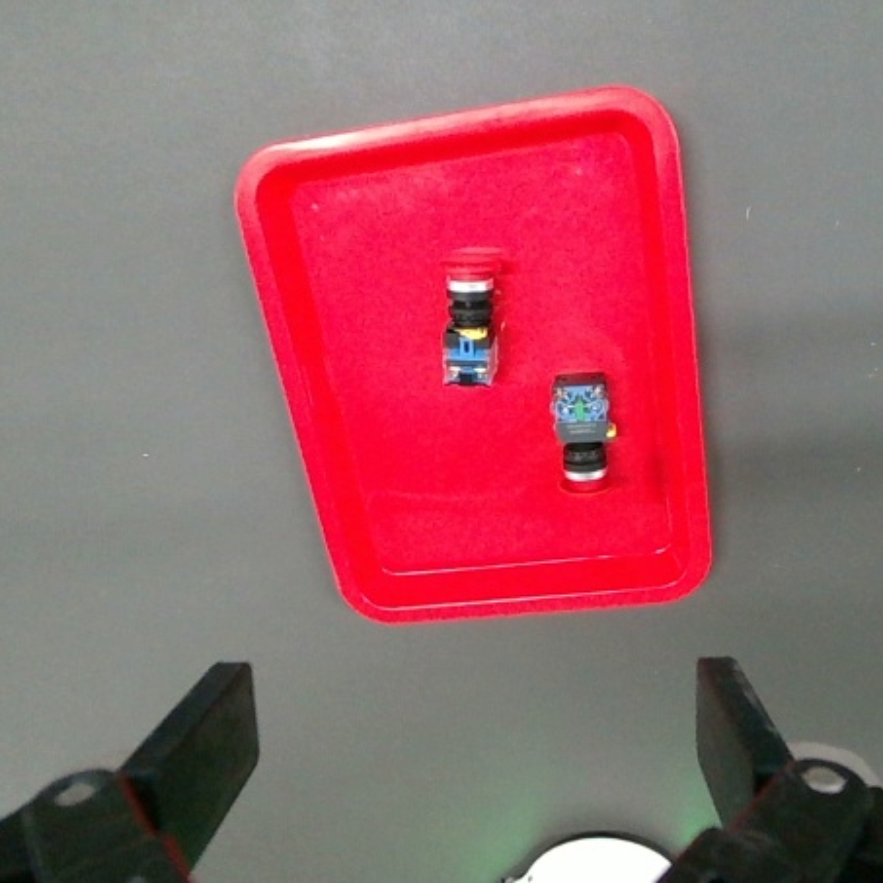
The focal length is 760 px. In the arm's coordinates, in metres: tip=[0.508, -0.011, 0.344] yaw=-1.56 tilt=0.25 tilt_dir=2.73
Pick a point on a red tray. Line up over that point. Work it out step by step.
Red tray: at (445, 507)
Spot straight below the gripper: (566, 349)
Gap right in the image ≈ -0.087 m
Gap up in the image ≈ -0.117 m
Image right, in the arm's axes = (cos(yaw), sin(yaw)) = (cos(-1.56), sin(-1.56)) = (0.011, -1.000)
Image up, in the arm's axes = (-sin(yaw), cos(yaw)) = (1.000, 0.011)
Move = gap right × image right + gap up × image up = -0.087 × (0.011, -1.000) + (-0.117) × (1.000, 0.011) = (-0.118, 0.086) m
Target = tip + move = (0.508, -0.011) + (-0.118, 0.086) = (0.390, 0.075) m
Distance to move = √((-0.118)² + 0.086²) = 0.146 m
Already lined up (within 0.02 m)? 0.146 ≥ 0.02, so no
